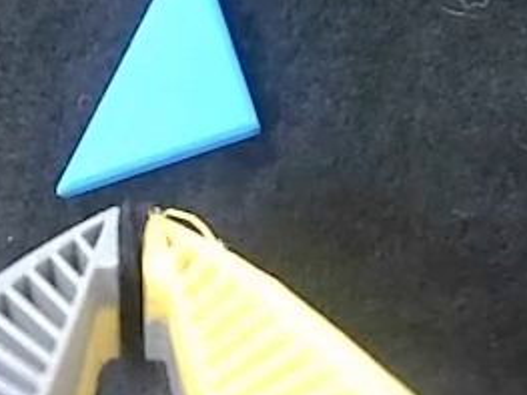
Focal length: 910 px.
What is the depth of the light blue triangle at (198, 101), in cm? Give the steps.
Real size ≈ 2.4 cm
Endpoints: (120, 61), (259, 133)
Size in pixels = √((259 − 120)² + (133 − 61)²) = 157 px
Distance = focal length × real size / size in pixels = 910 × 2.4 / 157 = 13.9 cm
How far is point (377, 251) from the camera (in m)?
0.14
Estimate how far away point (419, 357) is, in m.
0.14
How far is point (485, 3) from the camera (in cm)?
14.3
